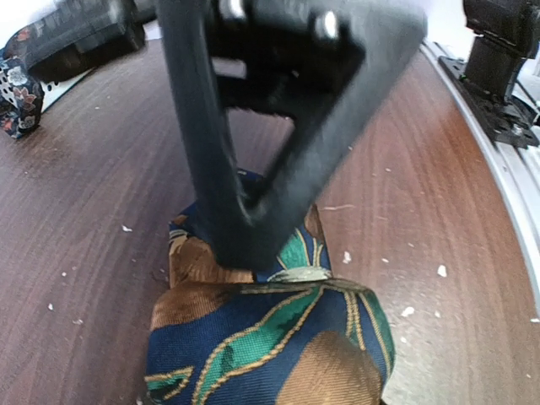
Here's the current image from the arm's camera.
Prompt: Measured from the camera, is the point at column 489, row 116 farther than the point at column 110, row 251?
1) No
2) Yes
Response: 2) Yes

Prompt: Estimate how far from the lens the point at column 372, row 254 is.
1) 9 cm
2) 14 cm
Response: 2) 14 cm

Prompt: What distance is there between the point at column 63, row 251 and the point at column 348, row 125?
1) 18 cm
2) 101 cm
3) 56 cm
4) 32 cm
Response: 1) 18 cm

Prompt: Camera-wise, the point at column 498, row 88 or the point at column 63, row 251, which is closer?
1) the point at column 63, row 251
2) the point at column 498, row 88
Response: 1) the point at column 63, row 251

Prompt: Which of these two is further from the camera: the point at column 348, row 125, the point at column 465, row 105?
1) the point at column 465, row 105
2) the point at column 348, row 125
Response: 1) the point at column 465, row 105

